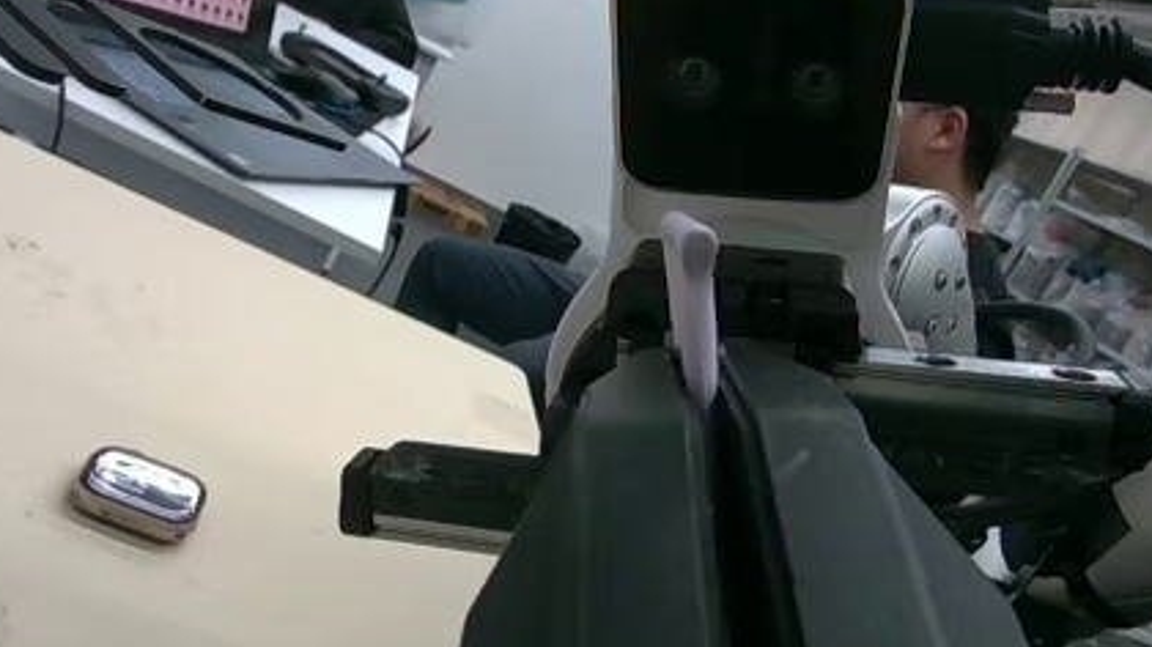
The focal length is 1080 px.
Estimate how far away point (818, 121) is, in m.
0.164
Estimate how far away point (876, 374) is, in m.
0.153
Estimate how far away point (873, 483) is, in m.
0.072
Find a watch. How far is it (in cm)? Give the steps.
Position in the image: (141, 492)
Opposite edges: (80, 471), (199, 519)
Span in the image = √((199 − 80)² + (519 − 471)²) = 128 px
Physical span ≈ 4.1 cm
Distance from the camera = focal length × physical span / span in the image = 1080 × 4.1 / 128 = 34.6 cm
